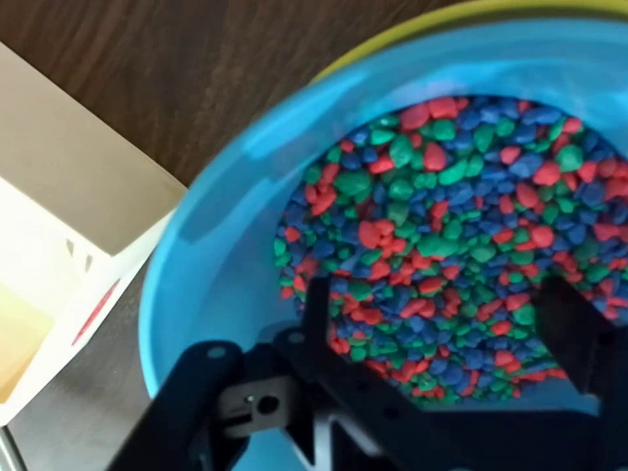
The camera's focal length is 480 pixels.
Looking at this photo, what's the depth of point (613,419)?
7.8 cm

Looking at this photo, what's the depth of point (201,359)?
11.0 cm

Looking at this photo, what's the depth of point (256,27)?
18.6 cm

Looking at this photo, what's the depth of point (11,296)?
27.9 cm

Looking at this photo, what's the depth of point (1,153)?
17.6 cm

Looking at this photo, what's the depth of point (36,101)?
20.5 cm

